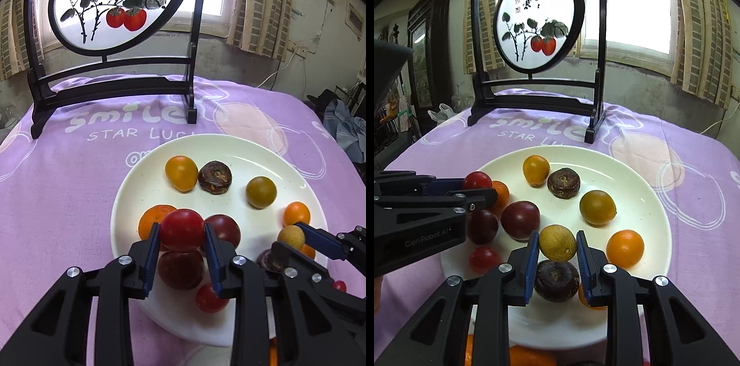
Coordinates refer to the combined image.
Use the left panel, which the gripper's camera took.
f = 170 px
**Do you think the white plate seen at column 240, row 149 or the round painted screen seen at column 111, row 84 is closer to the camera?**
the white plate

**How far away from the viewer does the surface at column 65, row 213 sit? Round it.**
0.18 m

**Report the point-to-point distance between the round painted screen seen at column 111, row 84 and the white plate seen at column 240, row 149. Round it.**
0.29 m

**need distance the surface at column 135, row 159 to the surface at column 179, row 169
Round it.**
0.08 m

